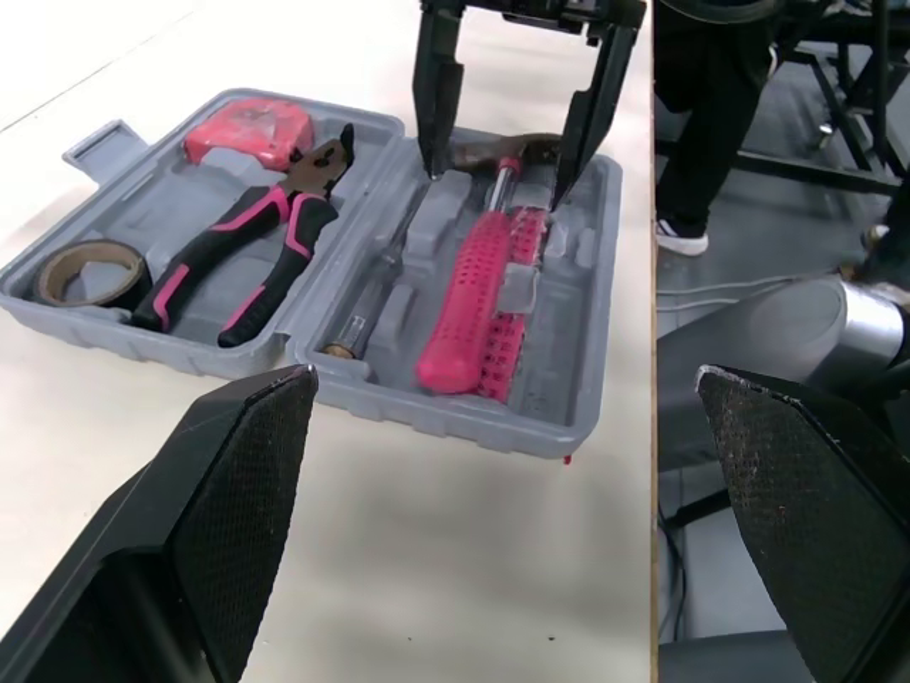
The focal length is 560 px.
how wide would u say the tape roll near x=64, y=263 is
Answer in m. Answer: 0.045m.
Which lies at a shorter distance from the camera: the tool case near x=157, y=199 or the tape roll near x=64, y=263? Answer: The tape roll.
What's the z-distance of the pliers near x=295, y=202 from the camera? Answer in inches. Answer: 10.8in.
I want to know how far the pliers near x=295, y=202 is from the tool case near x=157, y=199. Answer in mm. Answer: 71mm.
